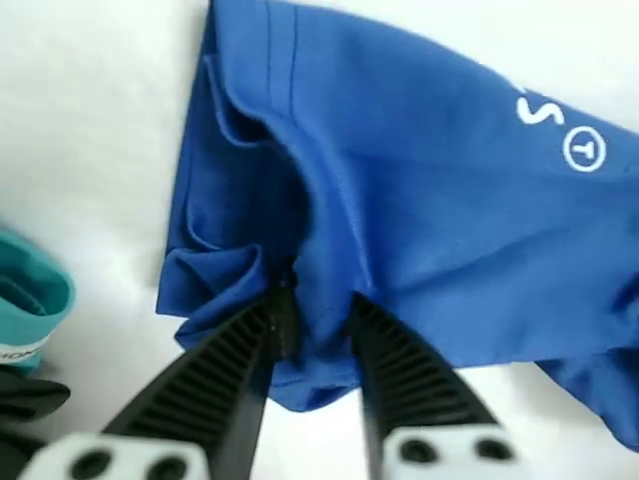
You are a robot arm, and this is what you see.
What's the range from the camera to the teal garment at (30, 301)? 14.1 centimeters
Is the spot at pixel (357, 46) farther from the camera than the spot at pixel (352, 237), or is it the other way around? the spot at pixel (352, 237)
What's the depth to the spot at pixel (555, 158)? 11.9 centimeters
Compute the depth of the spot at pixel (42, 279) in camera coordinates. 13.9 centimeters
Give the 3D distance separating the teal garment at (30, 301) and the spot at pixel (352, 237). 10.2 centimeters
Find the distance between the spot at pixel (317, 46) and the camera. 10.7 centimeters
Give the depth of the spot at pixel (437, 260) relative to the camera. 13.2 centimeters
